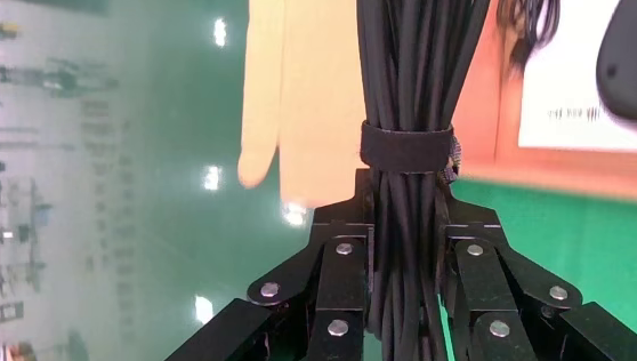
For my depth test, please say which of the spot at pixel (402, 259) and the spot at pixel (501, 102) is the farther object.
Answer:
spot at pixel (501, 102)
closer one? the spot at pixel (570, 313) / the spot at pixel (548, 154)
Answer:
spot at pixel (570, 313)
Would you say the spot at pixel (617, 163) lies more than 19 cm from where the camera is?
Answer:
Yes.
